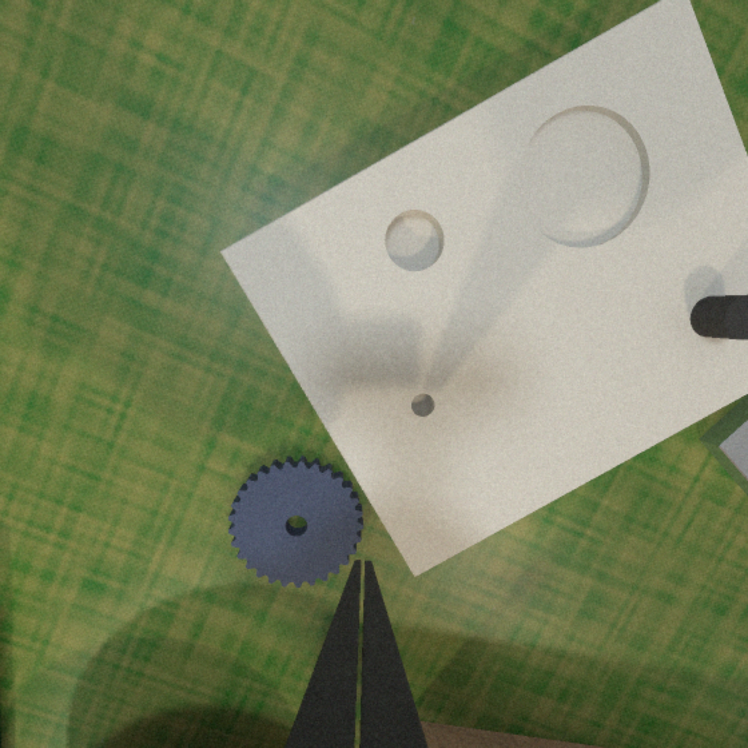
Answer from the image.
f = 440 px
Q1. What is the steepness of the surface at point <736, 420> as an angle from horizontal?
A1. 89 deg

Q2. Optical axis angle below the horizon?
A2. 81 deg

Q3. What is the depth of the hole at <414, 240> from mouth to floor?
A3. 0.9 centimetres

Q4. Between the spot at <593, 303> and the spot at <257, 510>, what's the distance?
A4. 14.9 centimetres

